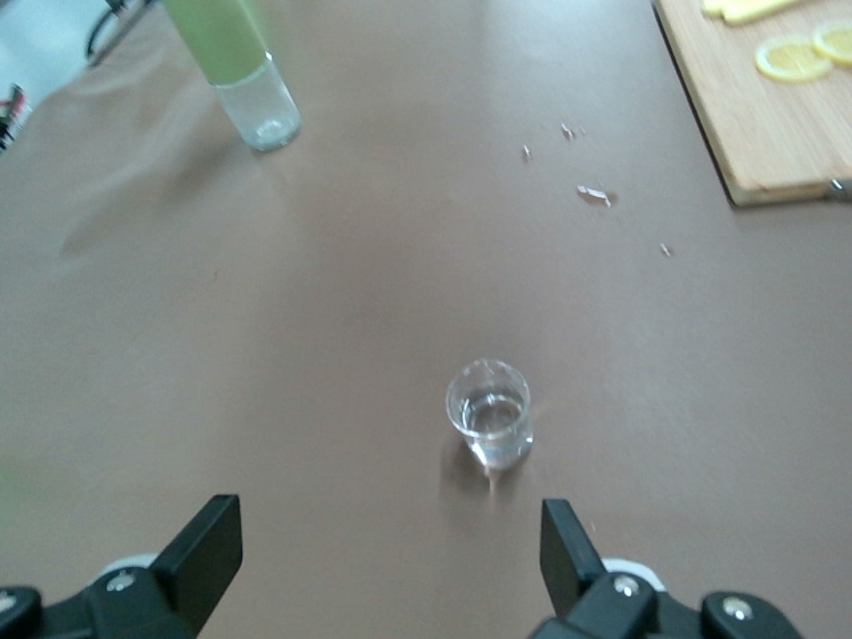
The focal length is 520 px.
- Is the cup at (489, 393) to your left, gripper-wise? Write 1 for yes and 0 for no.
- 0
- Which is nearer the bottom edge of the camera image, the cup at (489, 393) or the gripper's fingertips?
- the gripper's fingertips
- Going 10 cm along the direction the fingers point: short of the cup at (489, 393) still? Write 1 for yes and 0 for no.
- 1
